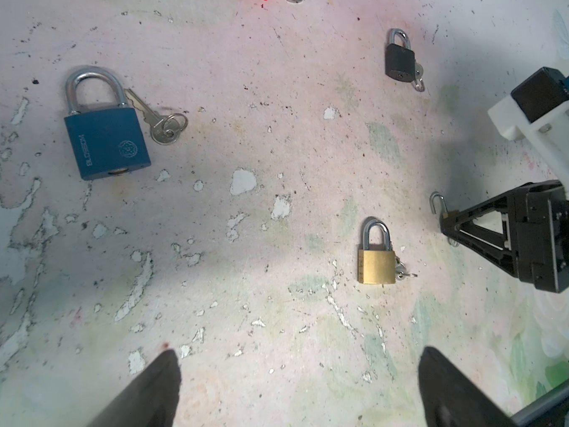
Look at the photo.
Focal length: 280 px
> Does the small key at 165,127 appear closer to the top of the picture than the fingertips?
yes
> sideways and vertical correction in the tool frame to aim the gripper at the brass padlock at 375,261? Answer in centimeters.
right: 7.1, then down: 6.8
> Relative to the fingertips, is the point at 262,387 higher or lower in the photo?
lower
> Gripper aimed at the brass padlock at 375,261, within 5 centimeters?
no
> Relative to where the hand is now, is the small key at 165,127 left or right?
left
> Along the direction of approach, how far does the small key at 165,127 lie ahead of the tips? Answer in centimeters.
13.7
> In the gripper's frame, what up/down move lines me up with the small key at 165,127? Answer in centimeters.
up: 4.1
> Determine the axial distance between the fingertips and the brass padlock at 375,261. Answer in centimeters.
13.3
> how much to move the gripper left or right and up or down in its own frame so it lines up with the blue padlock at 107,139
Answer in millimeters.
left: 112, then up: 42
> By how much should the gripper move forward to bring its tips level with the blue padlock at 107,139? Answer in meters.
0.107
